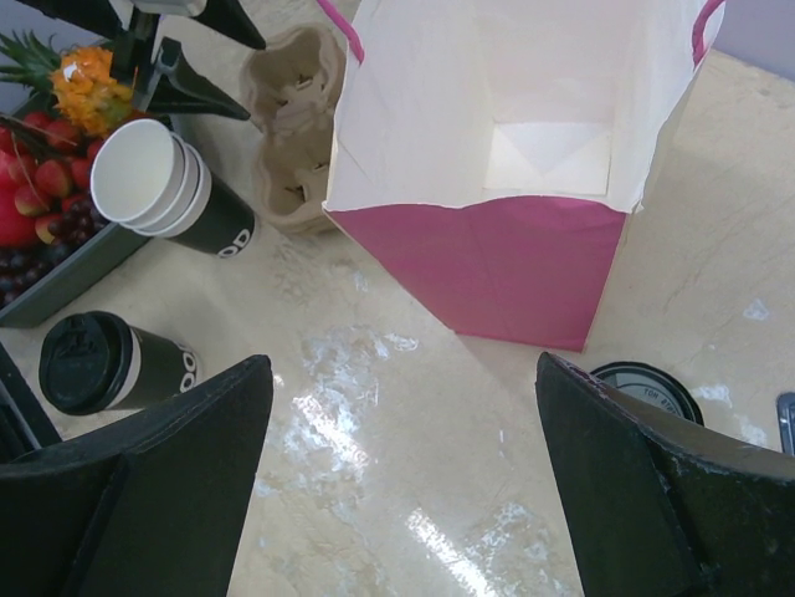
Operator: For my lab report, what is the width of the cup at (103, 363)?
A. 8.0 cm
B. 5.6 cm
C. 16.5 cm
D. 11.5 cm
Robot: A.
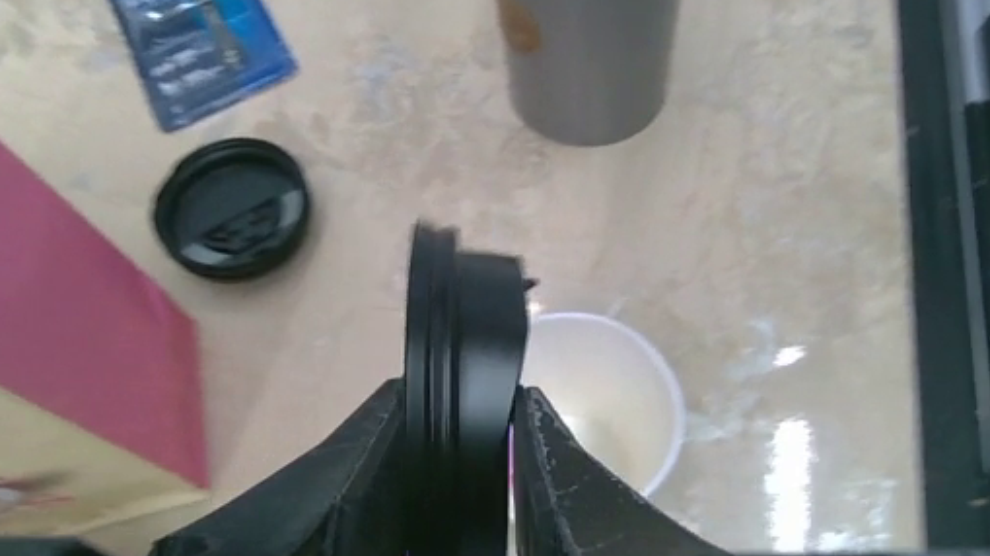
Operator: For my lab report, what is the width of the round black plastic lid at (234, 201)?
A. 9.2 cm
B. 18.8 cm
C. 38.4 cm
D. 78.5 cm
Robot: A.
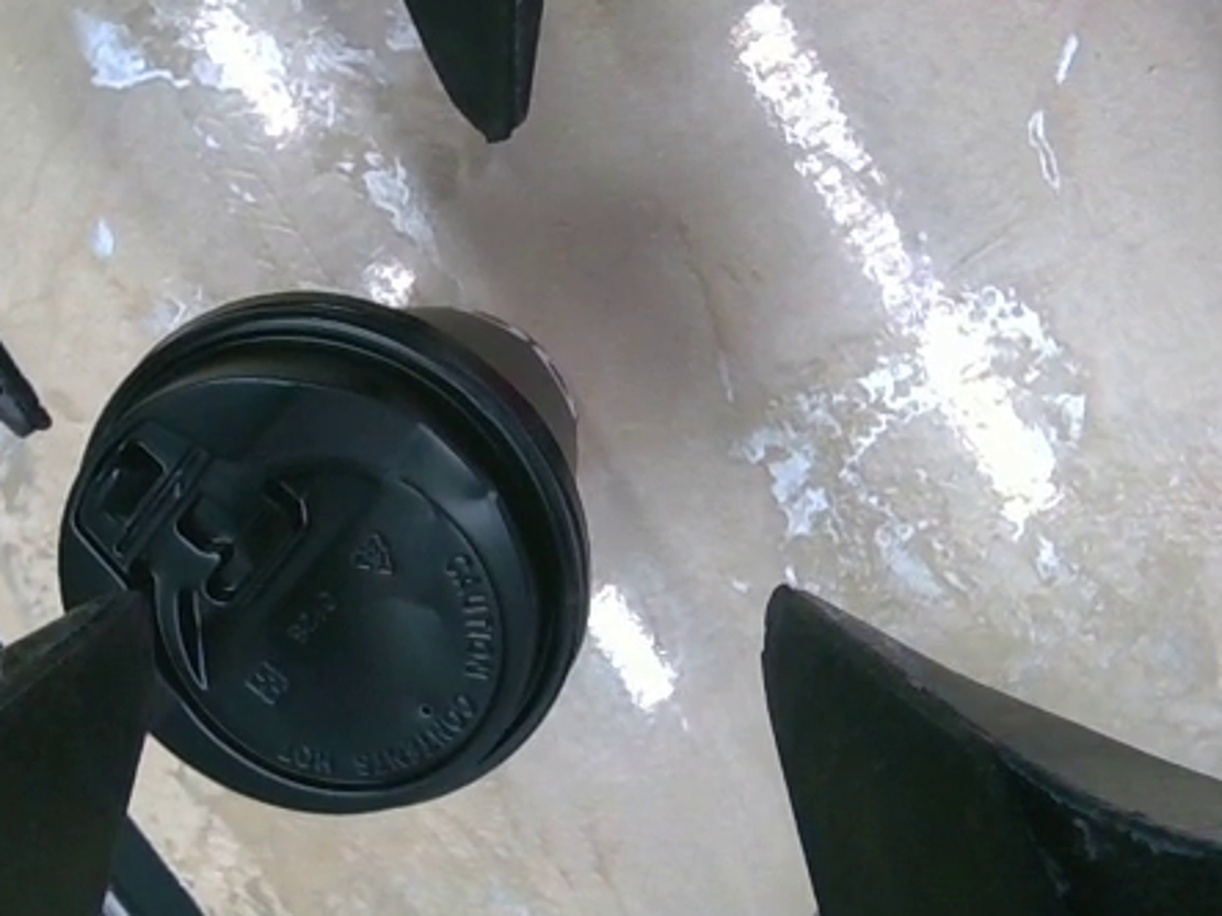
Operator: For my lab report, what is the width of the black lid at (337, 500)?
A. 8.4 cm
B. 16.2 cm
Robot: A.
